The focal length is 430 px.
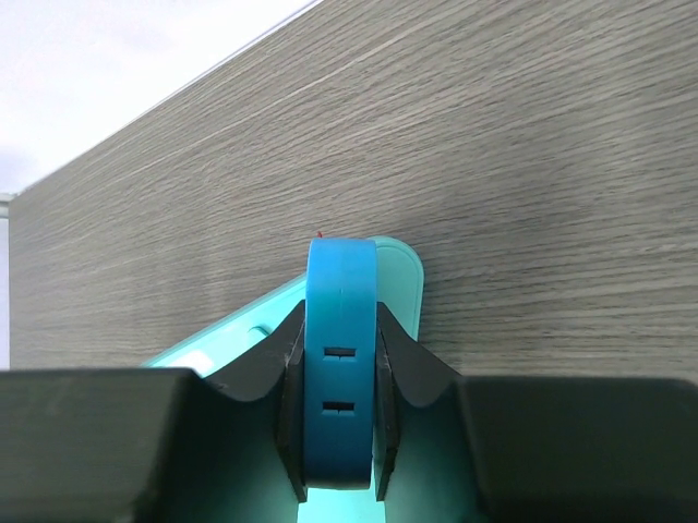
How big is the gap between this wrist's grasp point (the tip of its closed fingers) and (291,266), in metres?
0.081

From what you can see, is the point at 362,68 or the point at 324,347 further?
the point at 362,68

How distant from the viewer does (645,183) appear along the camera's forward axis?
0.130m

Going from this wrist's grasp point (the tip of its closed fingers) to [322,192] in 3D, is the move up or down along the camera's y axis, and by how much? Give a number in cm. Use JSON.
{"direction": "up", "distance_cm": 5.2}

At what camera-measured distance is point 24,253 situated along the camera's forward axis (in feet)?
1.634

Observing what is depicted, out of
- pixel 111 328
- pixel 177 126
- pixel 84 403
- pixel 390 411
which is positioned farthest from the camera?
pixel 111 328

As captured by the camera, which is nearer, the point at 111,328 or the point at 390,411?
the point at 390,411

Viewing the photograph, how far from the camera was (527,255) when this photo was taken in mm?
151

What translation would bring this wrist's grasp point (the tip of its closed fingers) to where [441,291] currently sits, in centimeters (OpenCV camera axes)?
(3.9, -0.6, 2.2)

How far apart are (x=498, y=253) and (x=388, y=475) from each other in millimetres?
98

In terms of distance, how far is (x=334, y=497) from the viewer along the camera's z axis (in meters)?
0.161

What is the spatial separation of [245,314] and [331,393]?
6.5cm

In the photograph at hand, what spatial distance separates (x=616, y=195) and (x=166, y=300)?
0.907ft

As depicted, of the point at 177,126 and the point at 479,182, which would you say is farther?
the point at 177,126

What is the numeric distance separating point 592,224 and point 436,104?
0.077 metres

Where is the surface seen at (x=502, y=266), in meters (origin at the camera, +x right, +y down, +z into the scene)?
(0.056, 0.002, 0.156)

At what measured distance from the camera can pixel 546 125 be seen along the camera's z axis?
0.148 m

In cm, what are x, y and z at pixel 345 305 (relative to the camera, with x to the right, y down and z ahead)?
(-0.1, 1.0, 10.1)

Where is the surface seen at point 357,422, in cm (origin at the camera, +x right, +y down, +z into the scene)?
(0.2, 3.7, 9.8)

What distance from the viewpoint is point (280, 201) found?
23.0cm

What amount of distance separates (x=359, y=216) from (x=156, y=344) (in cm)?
20.0

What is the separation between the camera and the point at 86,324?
1.262ft

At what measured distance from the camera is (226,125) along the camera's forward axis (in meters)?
0.261

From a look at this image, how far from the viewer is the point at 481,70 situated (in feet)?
0.533

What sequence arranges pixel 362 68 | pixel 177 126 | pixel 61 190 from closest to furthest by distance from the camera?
pixel 362 68 → pixel 177 126 → pixel 61 190

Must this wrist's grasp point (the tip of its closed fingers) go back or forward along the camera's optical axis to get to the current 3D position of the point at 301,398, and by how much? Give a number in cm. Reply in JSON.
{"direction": "back", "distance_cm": 5.1}

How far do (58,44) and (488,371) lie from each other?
29.8cm
